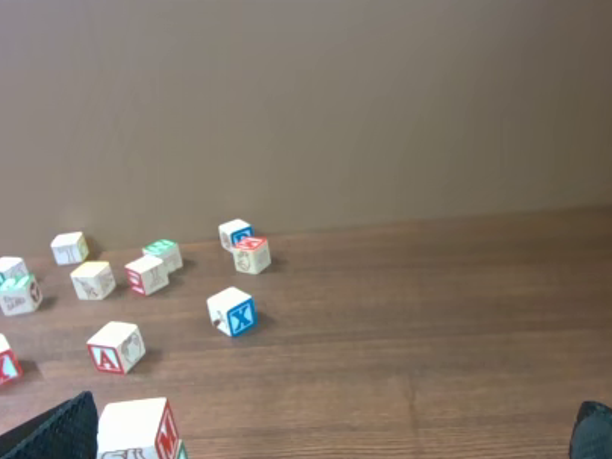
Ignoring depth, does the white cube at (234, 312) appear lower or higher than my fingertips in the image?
higher
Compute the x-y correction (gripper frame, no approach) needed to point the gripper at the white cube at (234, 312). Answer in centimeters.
left by 9.2, down by 16.6
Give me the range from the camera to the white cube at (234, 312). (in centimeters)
43.8
